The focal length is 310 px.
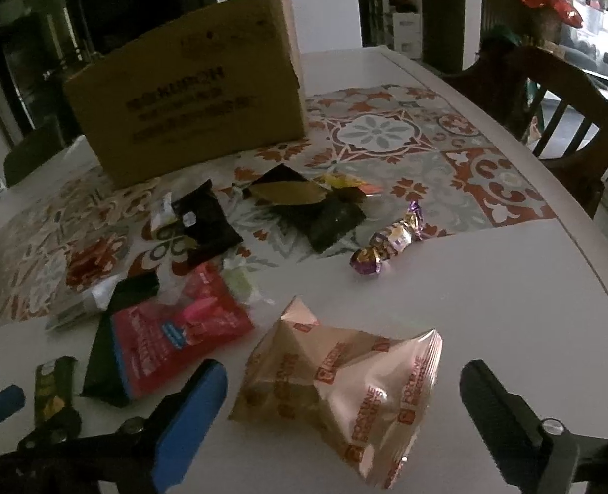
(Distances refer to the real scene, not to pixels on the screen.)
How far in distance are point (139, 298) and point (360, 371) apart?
0.479 feet

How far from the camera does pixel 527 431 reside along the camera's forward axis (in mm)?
51

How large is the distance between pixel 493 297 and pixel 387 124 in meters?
0.21

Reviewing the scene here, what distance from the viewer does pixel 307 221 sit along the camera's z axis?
192 mm

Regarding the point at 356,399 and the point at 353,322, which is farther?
the point at 353,322

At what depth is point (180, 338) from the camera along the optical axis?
138 millimetres

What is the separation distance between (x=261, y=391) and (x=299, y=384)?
19mm

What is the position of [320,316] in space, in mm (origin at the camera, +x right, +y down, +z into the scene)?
(8, 36, 155)

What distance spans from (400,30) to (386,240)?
3532 millimetres

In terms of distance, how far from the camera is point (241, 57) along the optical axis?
216 mm

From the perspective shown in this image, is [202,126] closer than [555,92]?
Yes

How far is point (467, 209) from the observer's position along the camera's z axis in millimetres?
186

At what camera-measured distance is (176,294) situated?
0.572 ft

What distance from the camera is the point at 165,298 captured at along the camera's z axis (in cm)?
17.4

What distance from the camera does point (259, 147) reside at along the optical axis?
291 mm

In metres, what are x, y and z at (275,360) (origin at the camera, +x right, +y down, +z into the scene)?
(-0.012, 0.043, 0.110)

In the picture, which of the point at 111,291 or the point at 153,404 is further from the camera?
the point at 111,291
